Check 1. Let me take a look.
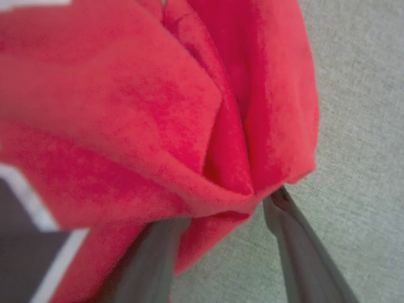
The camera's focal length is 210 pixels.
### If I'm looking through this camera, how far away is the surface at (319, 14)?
11 centimetres.

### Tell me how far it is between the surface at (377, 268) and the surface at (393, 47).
12 centimetres.

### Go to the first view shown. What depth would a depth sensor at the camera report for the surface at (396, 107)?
10 centimetres.

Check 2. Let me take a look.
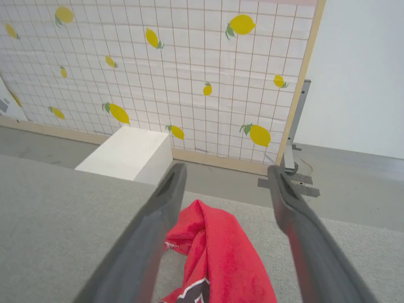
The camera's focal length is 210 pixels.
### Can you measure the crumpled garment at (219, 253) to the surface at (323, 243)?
20 centimetres.

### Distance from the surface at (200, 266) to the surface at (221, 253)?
3 centimetres.

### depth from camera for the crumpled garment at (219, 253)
24 centimetres.

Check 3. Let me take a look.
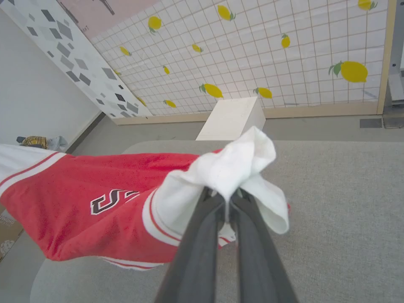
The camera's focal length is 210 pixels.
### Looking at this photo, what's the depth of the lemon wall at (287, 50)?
70 centimetres.

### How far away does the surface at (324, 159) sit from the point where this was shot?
35 centimetres.

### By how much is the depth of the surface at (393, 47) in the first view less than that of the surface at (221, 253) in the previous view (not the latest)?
13 centimetres.

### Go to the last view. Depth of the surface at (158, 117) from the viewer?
143 centimetres.

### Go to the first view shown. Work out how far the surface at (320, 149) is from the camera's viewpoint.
10 centimetres.

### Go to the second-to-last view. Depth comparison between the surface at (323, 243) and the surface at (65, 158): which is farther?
The surface at (65, 158).

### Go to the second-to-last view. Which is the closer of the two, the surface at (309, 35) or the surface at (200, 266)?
The surface at (200, 266).

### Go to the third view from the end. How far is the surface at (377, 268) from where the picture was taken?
10 centimetres.

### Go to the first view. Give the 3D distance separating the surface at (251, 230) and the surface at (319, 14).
12 centimetres.

